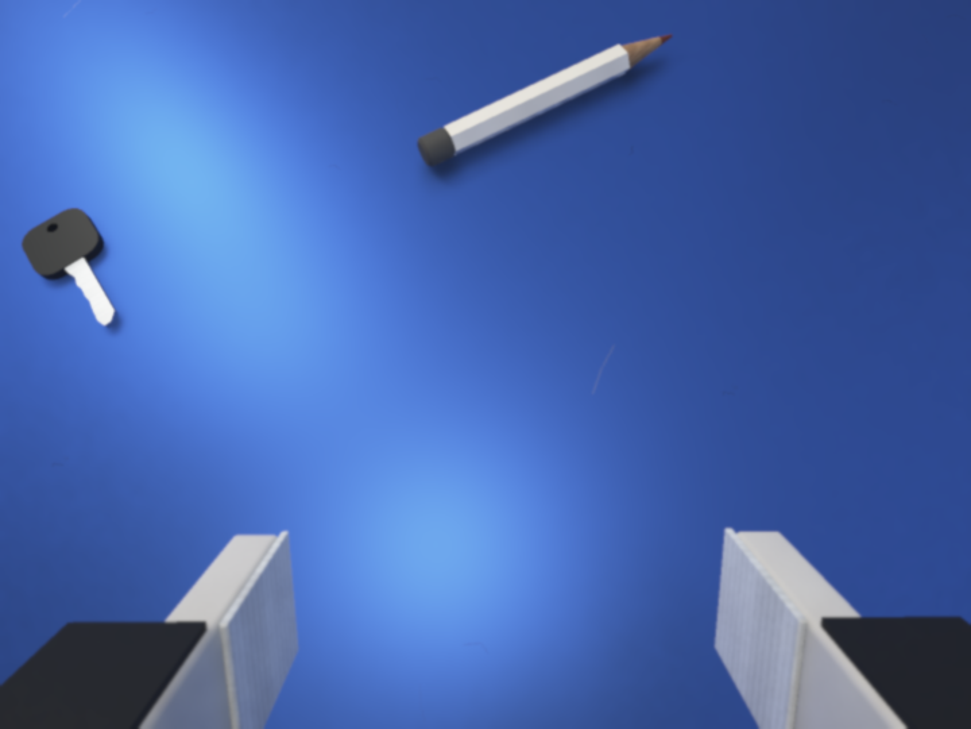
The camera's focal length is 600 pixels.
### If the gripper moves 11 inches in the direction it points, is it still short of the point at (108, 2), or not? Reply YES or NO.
NO

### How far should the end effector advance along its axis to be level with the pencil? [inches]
5.1

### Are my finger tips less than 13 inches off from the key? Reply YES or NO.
YES

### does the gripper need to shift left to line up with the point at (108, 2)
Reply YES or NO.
YES

